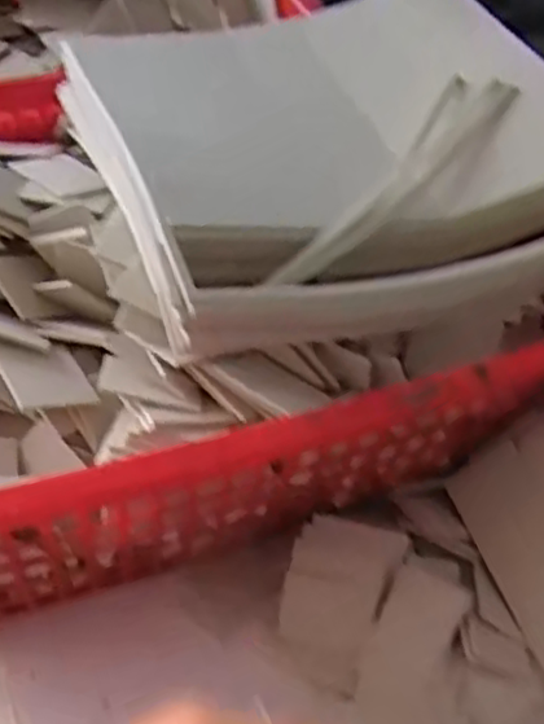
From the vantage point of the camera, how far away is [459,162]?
1.560ft

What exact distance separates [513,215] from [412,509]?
0.615ft

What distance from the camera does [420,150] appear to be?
473mm

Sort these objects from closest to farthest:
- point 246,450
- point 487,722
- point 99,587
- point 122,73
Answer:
point 246,450 → point 487,722 → point 99,587 → point 122,73

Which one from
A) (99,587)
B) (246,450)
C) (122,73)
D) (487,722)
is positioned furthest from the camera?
(122,73)

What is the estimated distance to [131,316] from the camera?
1.364 feet

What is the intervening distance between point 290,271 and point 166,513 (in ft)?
0.460

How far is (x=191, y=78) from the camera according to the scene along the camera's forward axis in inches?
23.96

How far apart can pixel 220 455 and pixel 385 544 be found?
149 millimetres

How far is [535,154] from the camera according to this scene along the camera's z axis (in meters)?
0.475

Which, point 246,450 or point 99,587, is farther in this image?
point 99,587

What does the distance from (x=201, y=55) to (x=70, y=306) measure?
0.217 meters

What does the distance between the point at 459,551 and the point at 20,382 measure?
28.2cm

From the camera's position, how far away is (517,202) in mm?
459

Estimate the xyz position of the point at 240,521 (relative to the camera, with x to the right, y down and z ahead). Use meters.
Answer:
(-0.018, 0.092, 0.456)

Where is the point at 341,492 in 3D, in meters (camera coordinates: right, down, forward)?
(0.043, 0.080, 0.485)

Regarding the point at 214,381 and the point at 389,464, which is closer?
the point at 214,381

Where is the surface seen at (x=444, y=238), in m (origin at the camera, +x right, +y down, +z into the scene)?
(0.096, -0.068, 0.450)

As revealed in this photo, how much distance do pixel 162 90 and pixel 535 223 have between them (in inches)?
11.66

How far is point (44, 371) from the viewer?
45.0 centimetres

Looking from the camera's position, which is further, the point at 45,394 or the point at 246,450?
the point at 45,394

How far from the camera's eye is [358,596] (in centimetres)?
44.8

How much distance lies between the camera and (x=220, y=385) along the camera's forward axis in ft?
1.378
